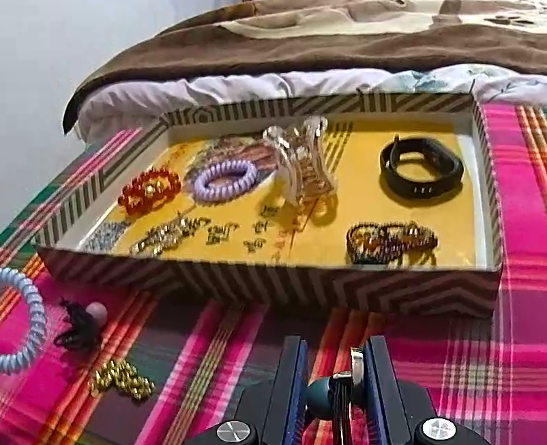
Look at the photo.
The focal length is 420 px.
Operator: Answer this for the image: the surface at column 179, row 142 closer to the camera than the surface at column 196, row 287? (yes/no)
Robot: No.
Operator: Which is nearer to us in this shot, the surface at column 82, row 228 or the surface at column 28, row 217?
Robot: The surface at column 82, row 228.
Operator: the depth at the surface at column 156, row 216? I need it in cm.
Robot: 33.9 cm.
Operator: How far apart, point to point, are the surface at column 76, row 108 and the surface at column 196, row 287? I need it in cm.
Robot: 90.0 cm.
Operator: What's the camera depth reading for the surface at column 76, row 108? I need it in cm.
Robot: 95.2 cm.
